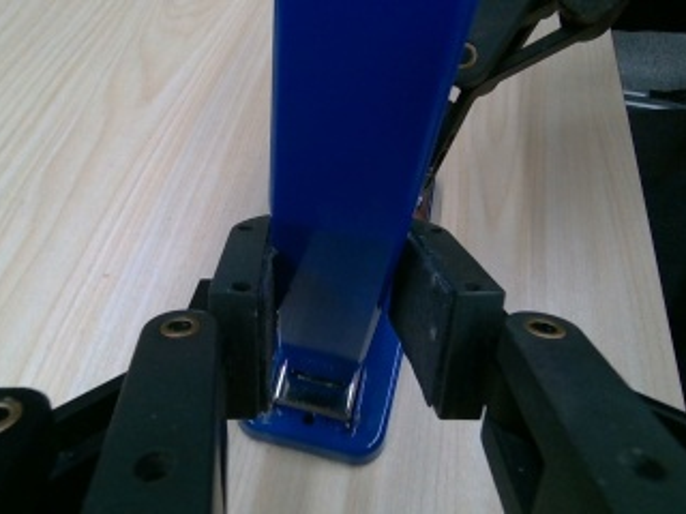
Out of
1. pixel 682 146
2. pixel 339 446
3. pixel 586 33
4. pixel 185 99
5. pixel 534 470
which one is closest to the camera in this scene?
pixel 534 470

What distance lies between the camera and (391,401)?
0.152m

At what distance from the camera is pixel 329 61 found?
0.207ft

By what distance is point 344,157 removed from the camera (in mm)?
73

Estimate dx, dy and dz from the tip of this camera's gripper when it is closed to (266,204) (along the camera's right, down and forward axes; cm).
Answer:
(-3.4, -2.5, 9.1)

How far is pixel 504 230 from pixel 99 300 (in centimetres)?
16.8

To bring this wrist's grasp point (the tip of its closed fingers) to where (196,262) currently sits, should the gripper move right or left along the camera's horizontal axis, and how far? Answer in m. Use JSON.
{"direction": "left", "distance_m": 0.060}

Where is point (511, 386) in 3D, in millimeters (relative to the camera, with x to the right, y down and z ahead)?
(25, 19, 71)

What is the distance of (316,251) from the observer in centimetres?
8.9

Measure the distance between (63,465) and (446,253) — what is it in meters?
0.070

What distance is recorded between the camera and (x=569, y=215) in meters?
0.209

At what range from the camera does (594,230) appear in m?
0.205

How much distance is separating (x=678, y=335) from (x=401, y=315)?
0.201m

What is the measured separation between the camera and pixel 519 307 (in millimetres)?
183

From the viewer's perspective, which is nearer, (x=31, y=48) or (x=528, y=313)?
(x=528, y=313)

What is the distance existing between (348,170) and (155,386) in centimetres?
4.3

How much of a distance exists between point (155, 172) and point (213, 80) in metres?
0.068

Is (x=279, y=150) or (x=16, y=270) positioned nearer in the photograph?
(x=279, y=150)

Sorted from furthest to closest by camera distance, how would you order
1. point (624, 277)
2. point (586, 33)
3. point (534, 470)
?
point (624, 277)
point (586, 33)
point (534, 470)

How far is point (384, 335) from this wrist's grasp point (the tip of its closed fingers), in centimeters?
5.8

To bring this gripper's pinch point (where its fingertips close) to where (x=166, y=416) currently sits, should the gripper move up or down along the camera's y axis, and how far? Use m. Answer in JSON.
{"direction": "down", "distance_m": 0.017}

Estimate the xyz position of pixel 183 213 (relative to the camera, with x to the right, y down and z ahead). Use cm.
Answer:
(-7.0, -1.9, 19.8)

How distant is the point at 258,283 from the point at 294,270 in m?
0.018

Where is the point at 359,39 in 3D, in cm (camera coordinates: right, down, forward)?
(0.2, -2.8, 6.0)

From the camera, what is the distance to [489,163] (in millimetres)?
222

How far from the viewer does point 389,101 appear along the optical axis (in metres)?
0.066

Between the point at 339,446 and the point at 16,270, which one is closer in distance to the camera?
the point at 339,446
